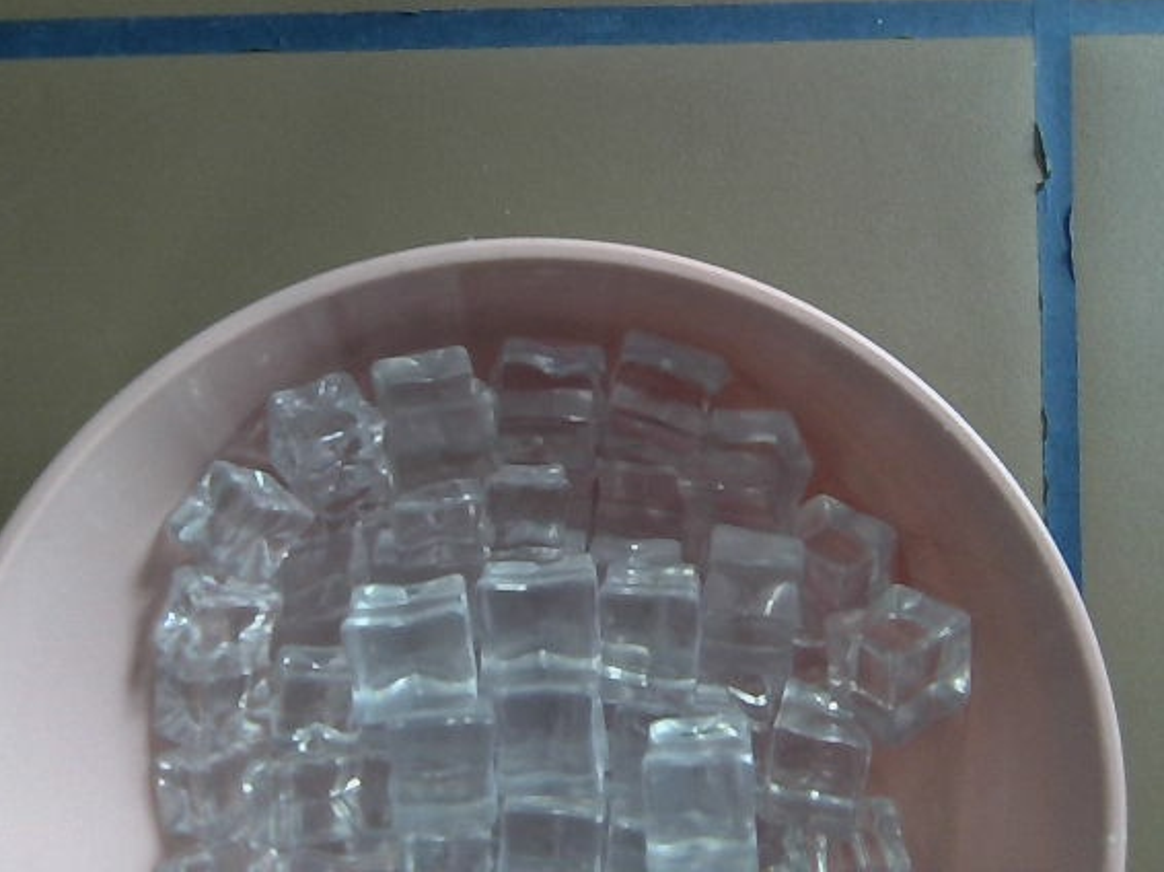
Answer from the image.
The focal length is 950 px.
Input: Is the breadth of the ice @ (406, 630) smaller than 2 in? Write 1 for yes and 0 for no.
Output: 1
